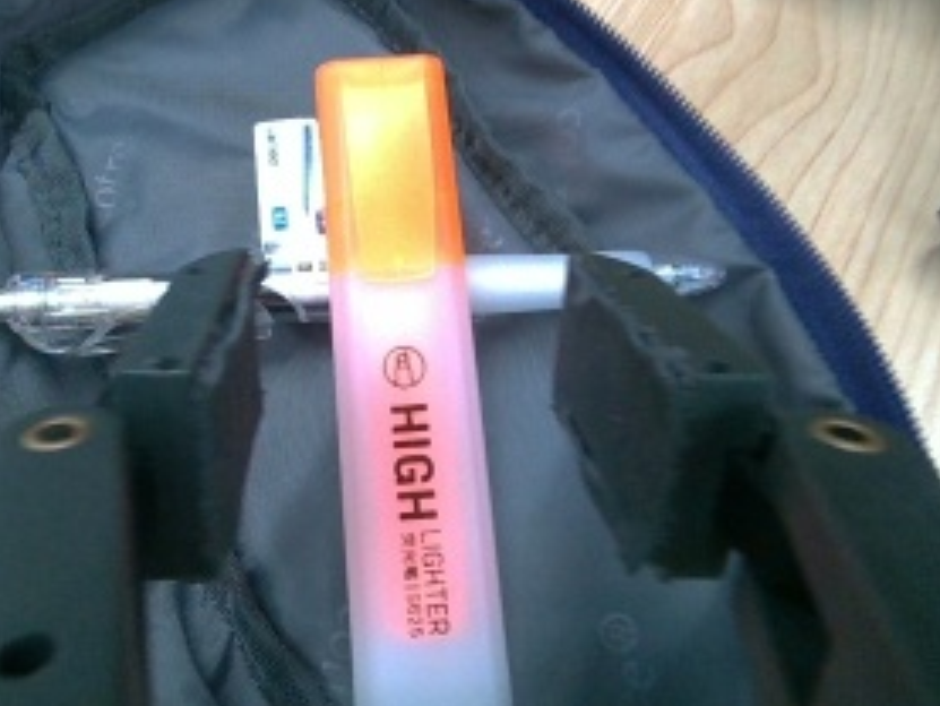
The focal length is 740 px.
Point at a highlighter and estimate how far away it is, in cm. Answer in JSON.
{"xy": [425, 609], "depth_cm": 11.7}
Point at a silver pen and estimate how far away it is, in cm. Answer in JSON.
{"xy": [69, 313], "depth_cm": 14.1}
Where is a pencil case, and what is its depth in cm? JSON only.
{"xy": [35, 147], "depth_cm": 17.6}
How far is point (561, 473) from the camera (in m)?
0.141
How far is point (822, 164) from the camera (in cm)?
18.3
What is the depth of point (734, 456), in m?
0.077
